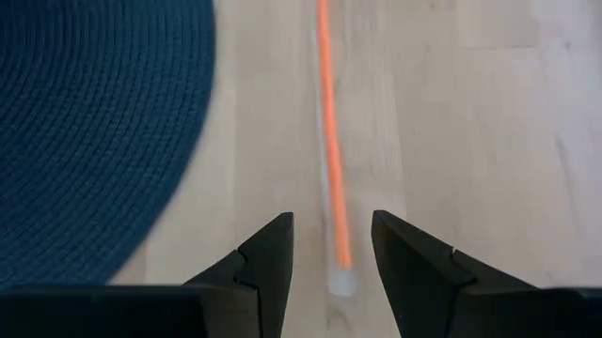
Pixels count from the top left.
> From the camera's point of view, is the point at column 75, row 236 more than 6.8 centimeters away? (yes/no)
yes
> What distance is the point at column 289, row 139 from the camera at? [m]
approximately 0.180 meters
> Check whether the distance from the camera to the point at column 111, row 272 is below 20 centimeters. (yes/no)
yes
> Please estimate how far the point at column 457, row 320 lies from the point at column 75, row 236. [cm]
approximately 18.3 centimeters
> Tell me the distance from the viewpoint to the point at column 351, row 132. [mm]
approximately 182 millimeters
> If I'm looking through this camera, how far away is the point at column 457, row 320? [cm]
approximately 5.7 centimeters
